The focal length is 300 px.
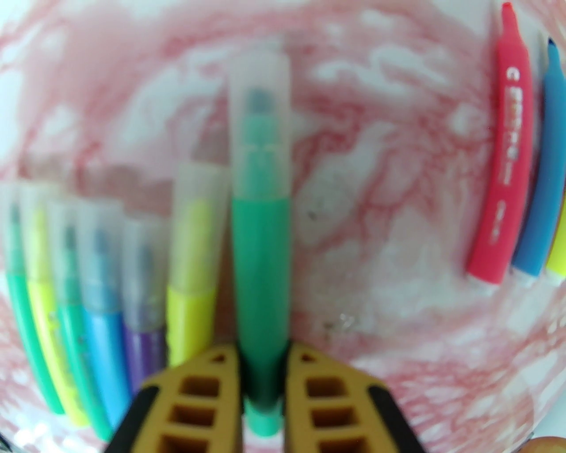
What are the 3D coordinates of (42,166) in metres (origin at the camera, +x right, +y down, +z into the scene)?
(-0.083, -0.018, 0.084)

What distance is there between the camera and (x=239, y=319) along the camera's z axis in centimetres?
7.8

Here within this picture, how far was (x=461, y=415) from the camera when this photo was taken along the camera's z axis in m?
0.11

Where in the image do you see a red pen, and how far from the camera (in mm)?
(504,176), 74 mm

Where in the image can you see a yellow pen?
(557, 261)

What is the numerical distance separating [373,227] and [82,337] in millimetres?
108

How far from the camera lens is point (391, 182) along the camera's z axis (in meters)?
0.08

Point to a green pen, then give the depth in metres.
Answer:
(261, 257), 0.071 metres

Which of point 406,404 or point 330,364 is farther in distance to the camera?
point 406,404

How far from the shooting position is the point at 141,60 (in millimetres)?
77

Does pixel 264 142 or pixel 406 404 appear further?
pixel 406 404

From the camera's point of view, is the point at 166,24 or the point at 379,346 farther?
the point at 379,346

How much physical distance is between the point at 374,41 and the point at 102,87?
0.09 m

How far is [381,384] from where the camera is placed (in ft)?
0.20

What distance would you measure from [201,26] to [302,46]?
0.03 metres

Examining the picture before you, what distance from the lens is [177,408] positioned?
5.4 centimetres

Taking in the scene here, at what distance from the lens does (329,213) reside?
0.284 feet

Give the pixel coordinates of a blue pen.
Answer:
[542,189]

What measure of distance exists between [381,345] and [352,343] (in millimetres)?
13

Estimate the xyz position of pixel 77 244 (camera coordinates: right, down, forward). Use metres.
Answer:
(-0.061, 0.010, 0.081)

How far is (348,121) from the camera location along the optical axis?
0.08 m
